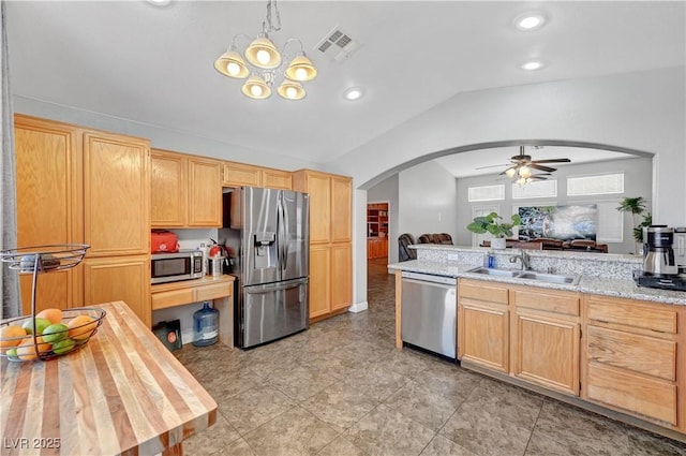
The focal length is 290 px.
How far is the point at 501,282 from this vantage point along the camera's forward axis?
8.41 ft

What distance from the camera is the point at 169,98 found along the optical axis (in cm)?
280

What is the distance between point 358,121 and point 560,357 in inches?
130

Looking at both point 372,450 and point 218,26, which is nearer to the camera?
point 372,450

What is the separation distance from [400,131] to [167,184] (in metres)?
3.00

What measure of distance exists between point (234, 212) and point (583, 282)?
3.44 metres

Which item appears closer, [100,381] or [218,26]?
[100,381]

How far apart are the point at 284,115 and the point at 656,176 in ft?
12.2

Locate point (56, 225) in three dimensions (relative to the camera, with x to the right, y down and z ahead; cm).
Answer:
(-218, -2, 219)

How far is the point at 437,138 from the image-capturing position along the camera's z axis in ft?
12.2

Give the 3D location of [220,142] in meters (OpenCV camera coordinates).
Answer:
(-1.57, -1.10, 3.69)

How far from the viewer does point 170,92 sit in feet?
8.98

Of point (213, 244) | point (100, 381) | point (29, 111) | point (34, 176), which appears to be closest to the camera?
point (100, 381)

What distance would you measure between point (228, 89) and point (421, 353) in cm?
341

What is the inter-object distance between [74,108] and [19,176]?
1.01 metres

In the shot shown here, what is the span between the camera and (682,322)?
1867 millimetres

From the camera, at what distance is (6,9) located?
1.79 metres

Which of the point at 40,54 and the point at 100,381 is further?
the point at 40,54

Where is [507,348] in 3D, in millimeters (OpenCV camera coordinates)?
(1453, 1060, 2543)

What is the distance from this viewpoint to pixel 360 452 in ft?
5.95

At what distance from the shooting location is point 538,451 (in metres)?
1.82

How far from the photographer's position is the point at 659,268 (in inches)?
86.0

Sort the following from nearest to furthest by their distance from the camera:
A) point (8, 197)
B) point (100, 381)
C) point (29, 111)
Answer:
1. point (100, 381)
2. point (8, 197)
3. point (29, 111)
